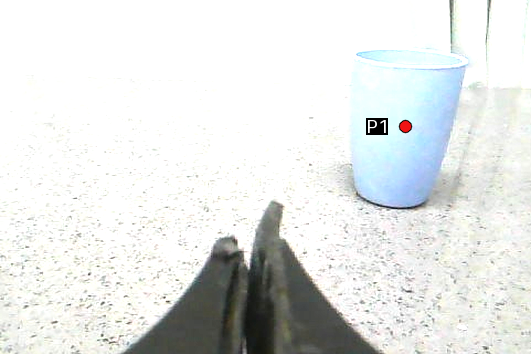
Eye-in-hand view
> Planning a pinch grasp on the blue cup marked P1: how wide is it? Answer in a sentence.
The estimated width of the blue cup marked P1 is 7 cm.
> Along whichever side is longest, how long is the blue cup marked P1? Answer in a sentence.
Based on the photo, the length of the blue cup marked P1 is estimated at 12 cm.
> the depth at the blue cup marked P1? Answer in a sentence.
The estimated depth of the blue cup marked P1 from the camera is 36 cm.
